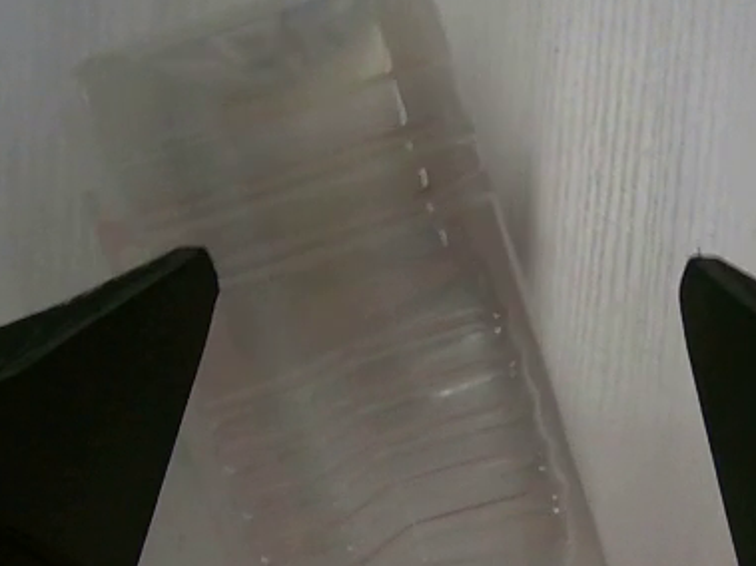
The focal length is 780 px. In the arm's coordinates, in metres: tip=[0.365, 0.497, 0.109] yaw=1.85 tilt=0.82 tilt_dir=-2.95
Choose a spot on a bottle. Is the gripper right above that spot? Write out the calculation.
Bottle: pixel (389, 473)
Going straight down, the gripper lands at: (430, 224)
Offset right in the image ≈ -0.013 m
Offset up in the image ≈ -0.076 m
Image right, in the arm's axes = (cos(yaw), sin(yaw)) = (cos(1.85), sin(1.85)) = (-0.276, 0.961)
Image up, in the arm's axes = (-sin(yaw), cos(yaw)) = (-0.961, -0.276)
Move = offset right * image right + offset up * image up = -0.013 * (-0.276, 0.961) + (-0.076) * (-0.961, -0.276) = (0.077, 0.008) m
Target = tip + move = (0.365, 0.497) + (0.077, 0.008) = (0.442, 0.505) m
Length of the move = sqrt(0.077^2 + 0.008^2) = 0.077 m
Lined up (within 0.02 m)? 0.077 >= 0.02, so no
